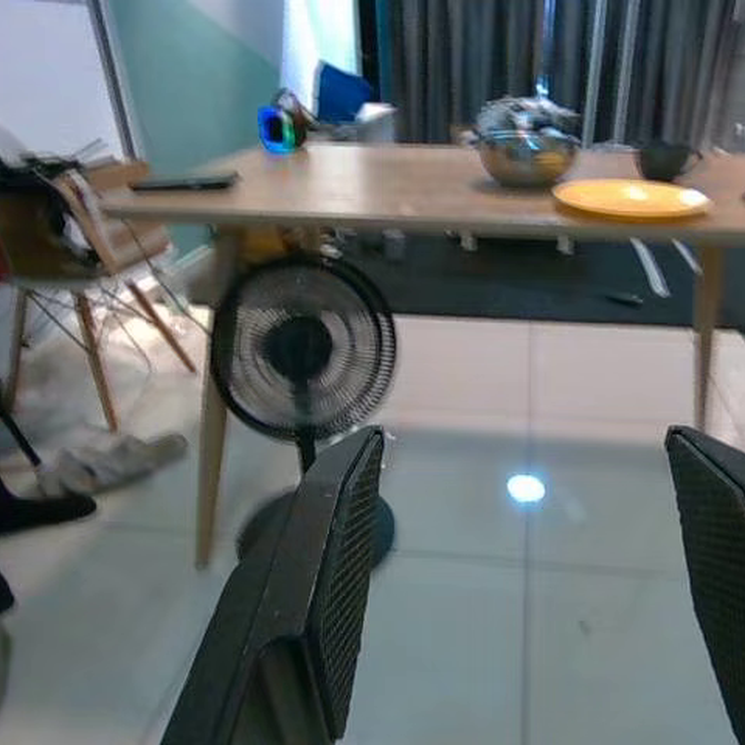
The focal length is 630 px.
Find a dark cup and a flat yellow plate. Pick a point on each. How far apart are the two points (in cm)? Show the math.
Dark cup: pixel (668, 160), depth ≈ 95.5 cm
Flat yellow plate: pixel (630, 199), depth ≈ 89.5 cm
Offset across the image ≈ 10.5 cm
Depth offset = 95.5 − 89.5 = 6.0 cm
Distance = √(offset across the image² + depth offset²) = √(10.5² + 6.0²) = 12.1 cm
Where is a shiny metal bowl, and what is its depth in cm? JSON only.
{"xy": [525, 155], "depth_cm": 92.3}
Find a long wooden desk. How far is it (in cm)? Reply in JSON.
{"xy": [426, 196], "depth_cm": 92.6}
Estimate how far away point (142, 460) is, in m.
1.43
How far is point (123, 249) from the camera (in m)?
1.42
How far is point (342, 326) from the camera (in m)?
1.03
